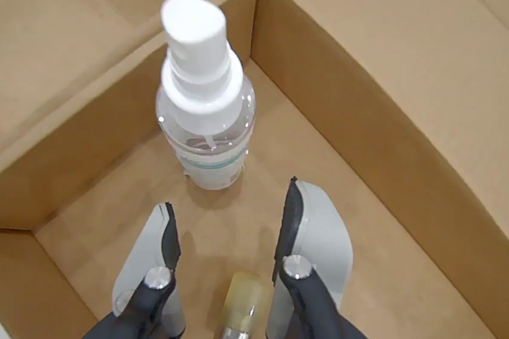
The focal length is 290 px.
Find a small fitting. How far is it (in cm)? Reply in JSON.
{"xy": [239, 313], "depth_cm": 17.4}
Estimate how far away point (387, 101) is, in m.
0.143
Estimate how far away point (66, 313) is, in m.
0.169
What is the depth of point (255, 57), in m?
0.206
